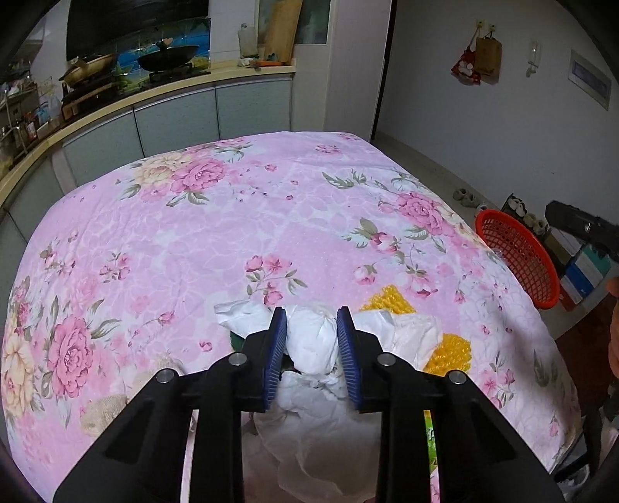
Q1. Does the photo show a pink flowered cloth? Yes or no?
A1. yes

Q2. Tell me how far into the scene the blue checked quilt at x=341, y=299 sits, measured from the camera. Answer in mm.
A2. not visible

